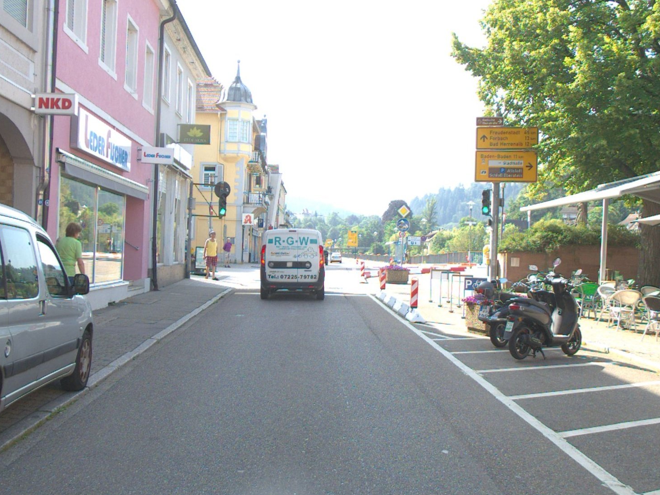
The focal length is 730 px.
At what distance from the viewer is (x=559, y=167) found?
91.2 ft

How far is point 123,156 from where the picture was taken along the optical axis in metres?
16.1

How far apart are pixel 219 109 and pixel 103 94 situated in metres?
37.9

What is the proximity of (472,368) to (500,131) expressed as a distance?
18.9 m

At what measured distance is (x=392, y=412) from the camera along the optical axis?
6.64 m

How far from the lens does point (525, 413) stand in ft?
22.6

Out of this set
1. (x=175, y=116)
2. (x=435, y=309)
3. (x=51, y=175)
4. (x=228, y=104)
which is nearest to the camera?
(x=51, y=175)

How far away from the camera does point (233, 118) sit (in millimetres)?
51813

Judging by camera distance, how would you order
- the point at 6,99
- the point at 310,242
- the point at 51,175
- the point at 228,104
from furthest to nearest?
the point at 228,104 > the point at 310,242 > the point at 51,175 > the point at 6,99

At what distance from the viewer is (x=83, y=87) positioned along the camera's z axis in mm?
13360

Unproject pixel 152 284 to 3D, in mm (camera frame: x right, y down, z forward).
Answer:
(-4960, 982, 20137)

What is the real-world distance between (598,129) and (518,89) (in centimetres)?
557

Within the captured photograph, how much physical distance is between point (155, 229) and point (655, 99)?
13779mm

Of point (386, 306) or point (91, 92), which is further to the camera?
point (386, 306)

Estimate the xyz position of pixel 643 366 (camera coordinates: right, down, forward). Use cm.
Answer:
(428, 154, 1015)

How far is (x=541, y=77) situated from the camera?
23.1 m

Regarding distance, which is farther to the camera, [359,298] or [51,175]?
[359,298]

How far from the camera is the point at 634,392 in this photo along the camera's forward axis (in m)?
8.14

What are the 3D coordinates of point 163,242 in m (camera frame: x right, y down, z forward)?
(-5.31, -0.14, 23.09)

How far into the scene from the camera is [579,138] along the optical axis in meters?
20.1

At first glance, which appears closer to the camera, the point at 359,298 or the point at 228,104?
the point at 359,298

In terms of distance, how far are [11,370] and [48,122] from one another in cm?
712

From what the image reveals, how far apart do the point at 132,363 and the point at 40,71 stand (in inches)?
194
